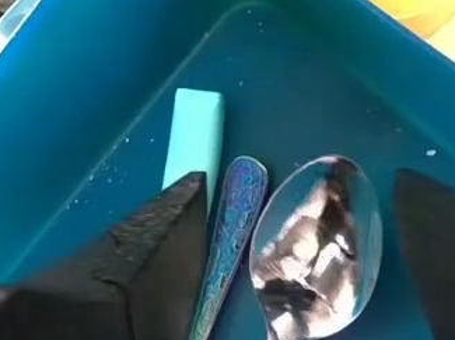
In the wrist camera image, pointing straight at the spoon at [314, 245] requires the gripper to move down.
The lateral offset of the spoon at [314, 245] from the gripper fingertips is 0.007 meters to the right.
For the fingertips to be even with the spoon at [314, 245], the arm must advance 0.020 meters.
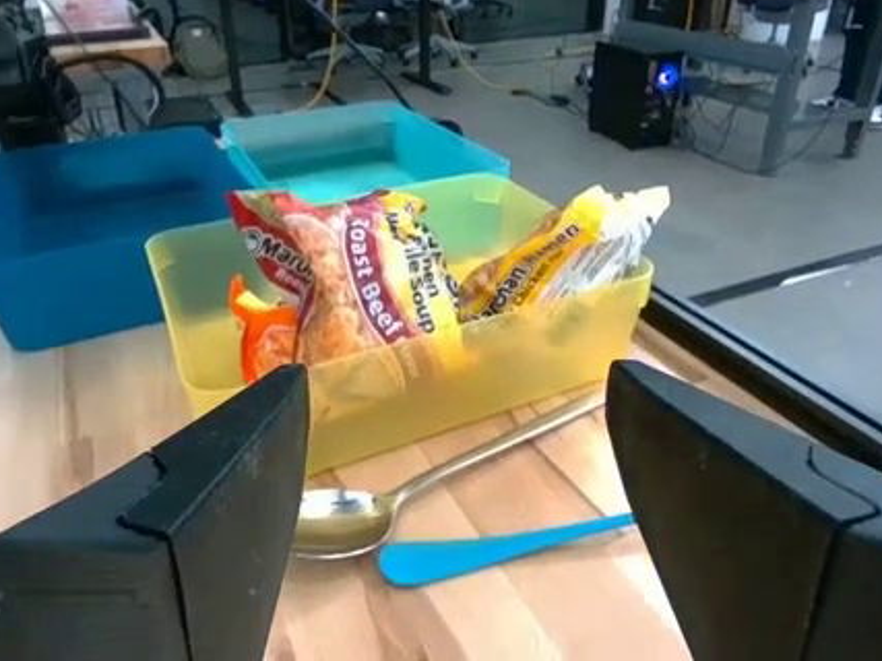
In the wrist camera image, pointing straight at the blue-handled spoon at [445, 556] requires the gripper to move down.
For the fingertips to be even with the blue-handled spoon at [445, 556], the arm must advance 0.127 meters.
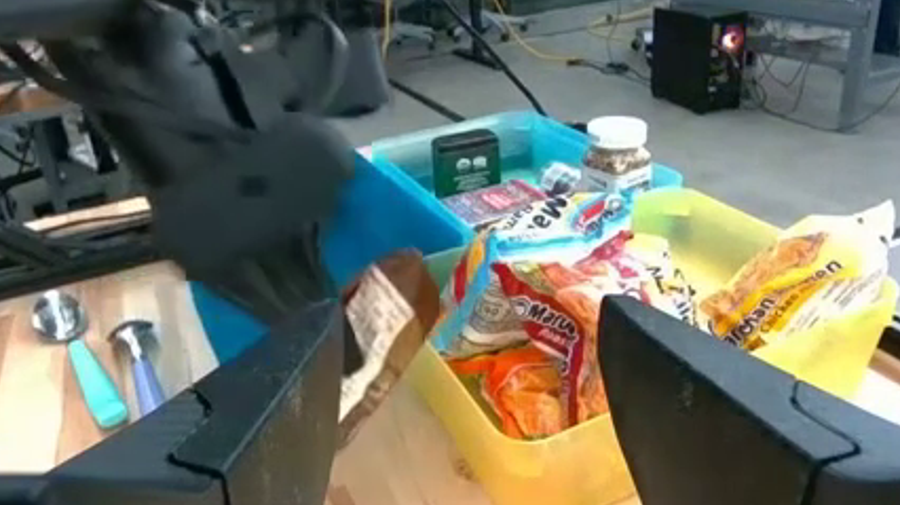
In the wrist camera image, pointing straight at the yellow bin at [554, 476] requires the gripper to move down.
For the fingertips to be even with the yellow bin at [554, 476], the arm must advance 0.156 meters.
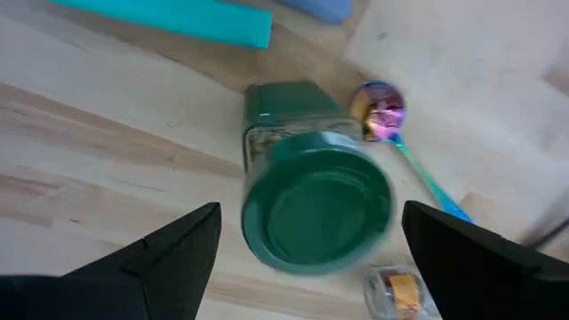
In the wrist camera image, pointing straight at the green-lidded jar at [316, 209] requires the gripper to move up.
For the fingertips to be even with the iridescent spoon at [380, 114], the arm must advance 0.068 meters.
